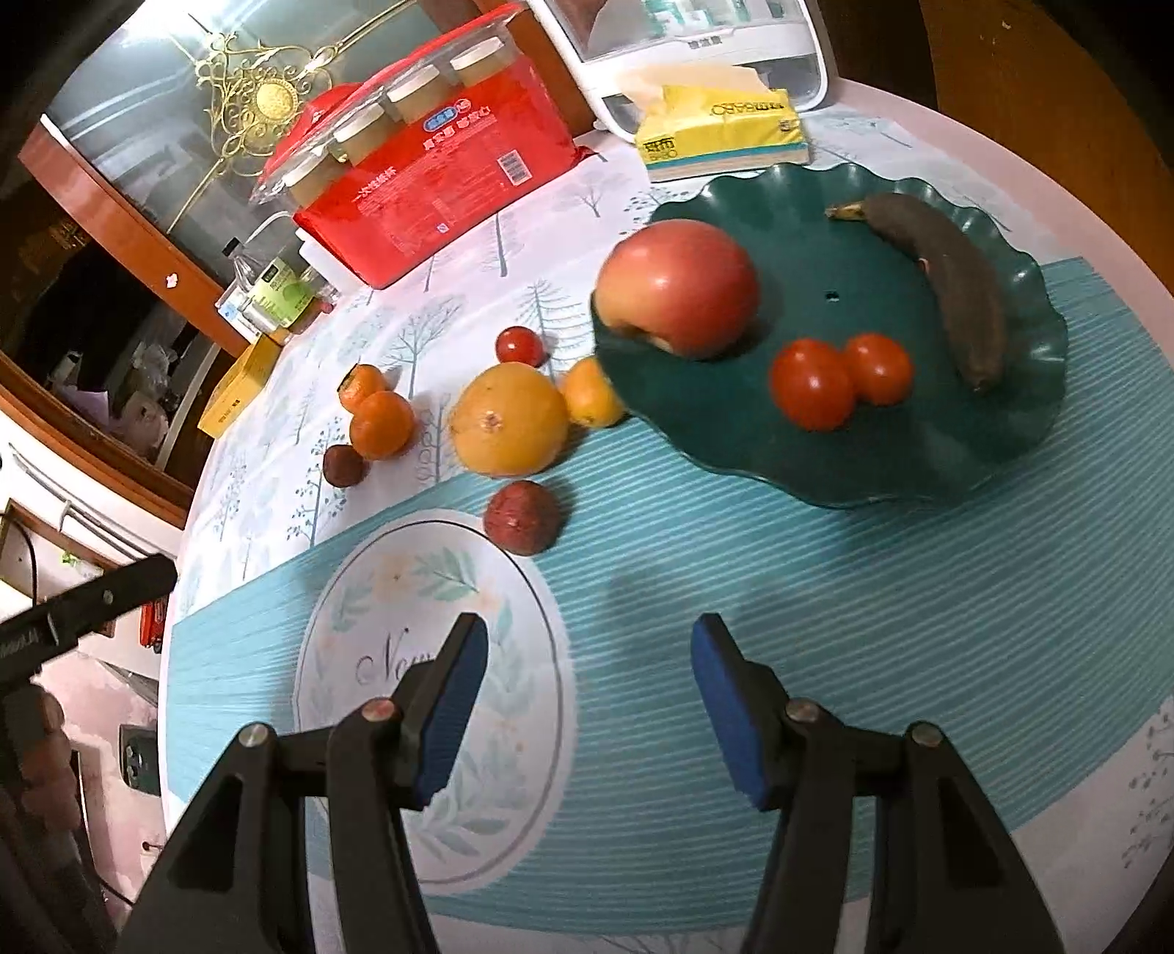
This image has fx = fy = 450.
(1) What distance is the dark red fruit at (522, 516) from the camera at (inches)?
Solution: About 7.0 inches.
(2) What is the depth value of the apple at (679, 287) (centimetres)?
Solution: About 14.8 centimetres.
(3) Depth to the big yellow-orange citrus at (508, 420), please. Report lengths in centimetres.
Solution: About 18.0 centimetres.
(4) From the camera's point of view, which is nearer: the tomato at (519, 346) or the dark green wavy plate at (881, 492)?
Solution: The dark green wavy plate.
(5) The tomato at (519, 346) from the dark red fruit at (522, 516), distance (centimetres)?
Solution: About 11.0 centimetres.
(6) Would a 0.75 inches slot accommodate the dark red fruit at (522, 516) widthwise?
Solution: No.
